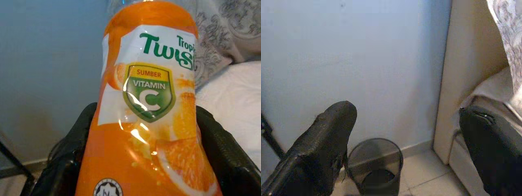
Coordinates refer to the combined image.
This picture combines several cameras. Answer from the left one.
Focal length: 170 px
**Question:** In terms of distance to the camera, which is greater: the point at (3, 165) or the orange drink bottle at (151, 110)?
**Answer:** the point at (3, 165)

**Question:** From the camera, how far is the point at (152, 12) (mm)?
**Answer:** 76 millimeters

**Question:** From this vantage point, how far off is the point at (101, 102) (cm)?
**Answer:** 6.8 centimeters

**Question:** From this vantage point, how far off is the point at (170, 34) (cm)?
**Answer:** 7.6 centimeters

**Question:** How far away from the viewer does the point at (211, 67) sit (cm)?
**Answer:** 41.0 centimeters

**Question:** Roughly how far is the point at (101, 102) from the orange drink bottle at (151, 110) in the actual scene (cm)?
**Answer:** 2.1 centimeters

